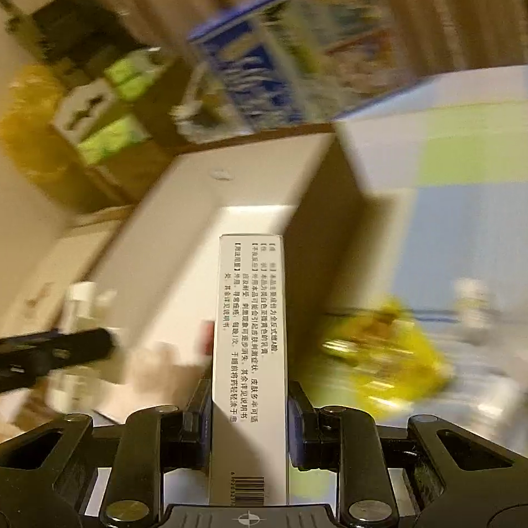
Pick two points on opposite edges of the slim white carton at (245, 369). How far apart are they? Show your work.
Real size ~ 2.3 cm
Edge pixels: (212, 370), (287, 369)
Size in the image = sqrt((287 - 212)**2 + (370 - 369)**2) = 75 px
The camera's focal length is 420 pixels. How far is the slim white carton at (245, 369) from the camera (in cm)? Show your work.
Distance from the camera = focal length * real size / size in the image = 420 * 2.3 / 75 = 12.9 cm
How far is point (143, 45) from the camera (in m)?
1.750
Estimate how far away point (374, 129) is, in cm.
54.7
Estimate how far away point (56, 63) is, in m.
1.462
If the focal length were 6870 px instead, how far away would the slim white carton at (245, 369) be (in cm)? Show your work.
Distance from the camera = focal length * real size / size in the image = 6870 * 2.3 / 75 = 210.7 cm
